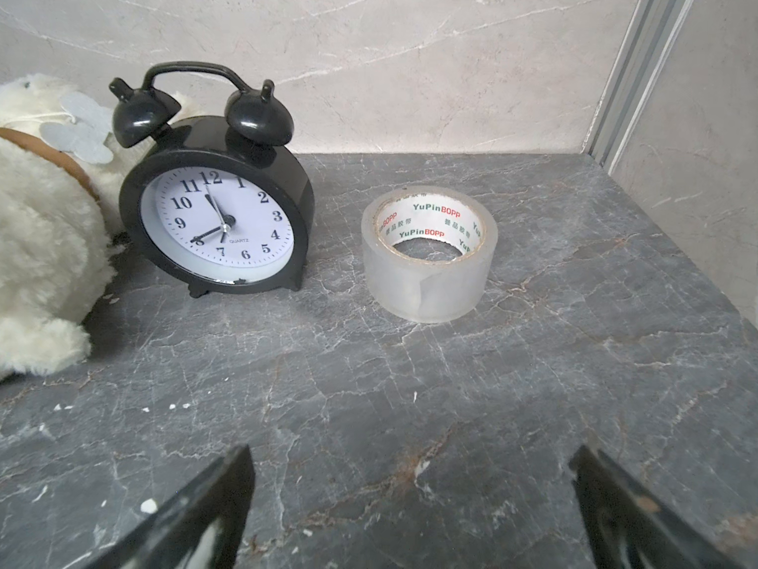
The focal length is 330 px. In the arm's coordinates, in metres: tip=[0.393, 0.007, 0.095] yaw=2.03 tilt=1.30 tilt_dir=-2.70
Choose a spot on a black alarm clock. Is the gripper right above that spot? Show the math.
Black alarm clock: at (216, 197)
Spot straight below the gripper: (411, 539)
Gap right in the picture: about -0.123 m
Gap up in the picture: about 0.140 m
Picture right, in the arm's axes = (cos(yaw), sin(yaw)) = (cos(2.03), sin(2.03)) = (-0.443, 0.896)
Picture up, in the arm's axes = (-sin(yaw), cos(yaw)) = (-0.896, -0.443)
Move = gap right * picture right + gap up * picture up = -0.123 * (-0.443, 0.896) + 0.140 * (-0.896, -0.443) = (-0.071, -0.172) m
New position = tip + move = (0.393, 0.007) + (-0.071, -0.172) = (0.322, -0.165) m
Length of the move = sqrt((-0.071)^2 + (-0.172)^2) = 0.186 m
Lined up (within 0.02 m)? 0.186 >= 0.02, so no
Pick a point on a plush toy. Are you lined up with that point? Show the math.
Plush toy: at (41, 222)
Spot straight below the gripper: (411, 539)
Gap right in the picture: about -0.199 m
Gap up in the picture: about 0.109 m
Picture right, in the arm's axes = (cos(yaw), sin(yaw)) = (cos(2.03), sin(2.03)) = (-0.443, 0.896)
Picture up, in the arm's axes = (-sin(yaw), cos(yaw)) = (-0.896, -0.443)
Move = gap right * picture right + gap up * picture up = -0.199 * (-0.443, 0.896) + 0.109 * (-0.896, -0.443) = (-0.010, -0.227) m
New position = tip + move = (0.393, 0.007) + (-0.010, -0.227) = (0.383, -0.220) m
Length of the move = sqrt((-0.010)^2 + (-0.227)^2) = 0.227 m
Lined up (within 0.02 m)? 0.227 >= 0.02, so no
